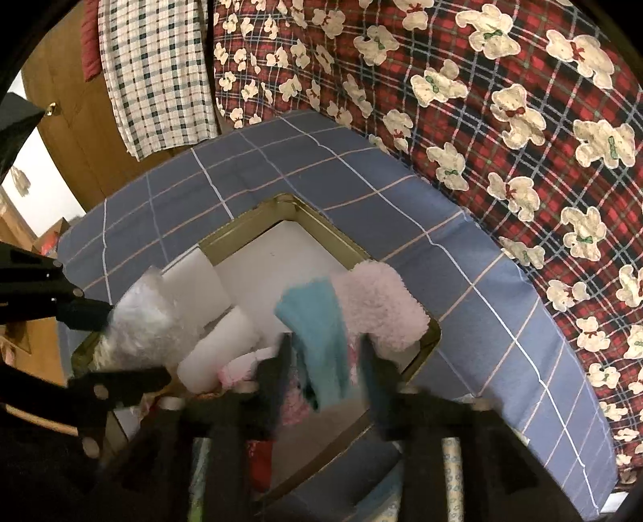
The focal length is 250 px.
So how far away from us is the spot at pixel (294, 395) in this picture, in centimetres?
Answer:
13.2 cm
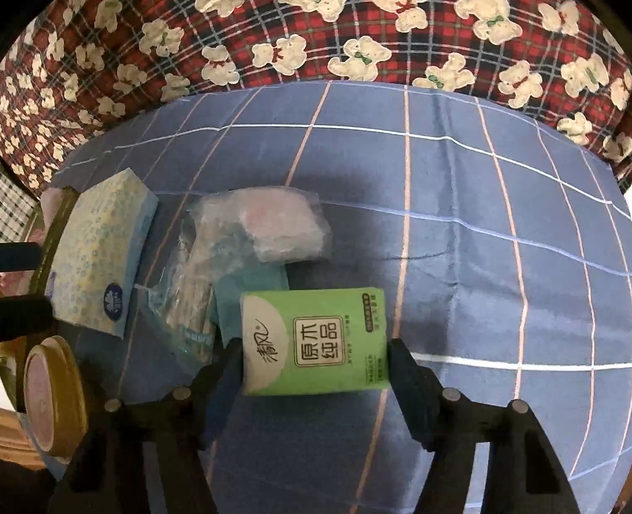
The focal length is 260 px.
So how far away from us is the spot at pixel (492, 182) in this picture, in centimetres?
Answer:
17.1 cm
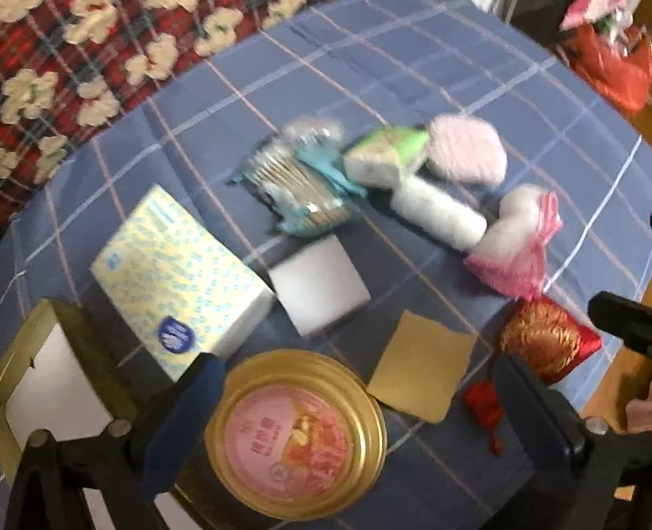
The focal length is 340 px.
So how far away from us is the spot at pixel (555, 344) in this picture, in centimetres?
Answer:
20.1 cm
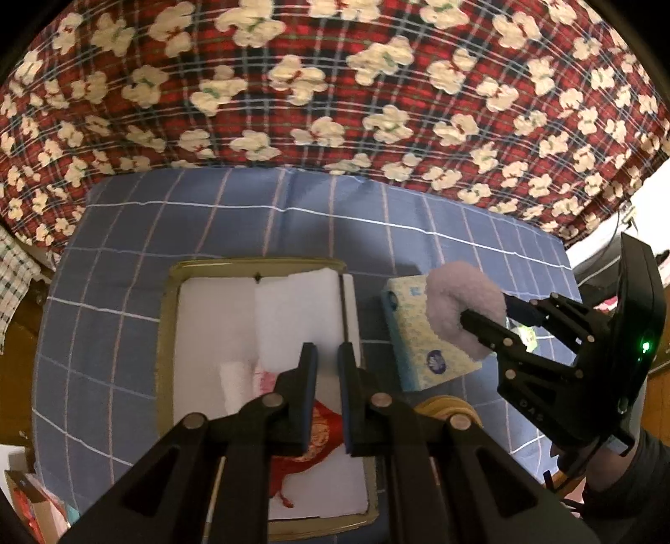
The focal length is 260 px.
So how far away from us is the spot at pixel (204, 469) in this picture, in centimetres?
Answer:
5.3 cm
